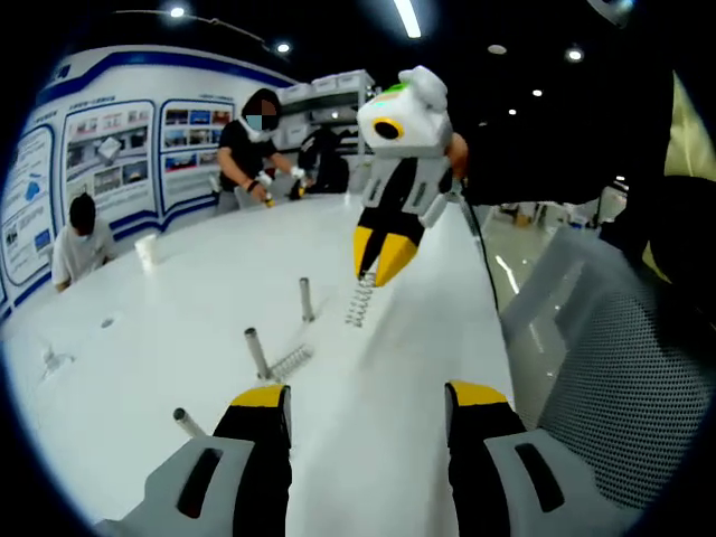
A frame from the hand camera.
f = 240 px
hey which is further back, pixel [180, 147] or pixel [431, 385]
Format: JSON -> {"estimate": "pixel [180, 147]"}
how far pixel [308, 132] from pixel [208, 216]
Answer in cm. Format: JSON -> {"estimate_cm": 143}
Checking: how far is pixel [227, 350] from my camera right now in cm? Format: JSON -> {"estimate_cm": 23}
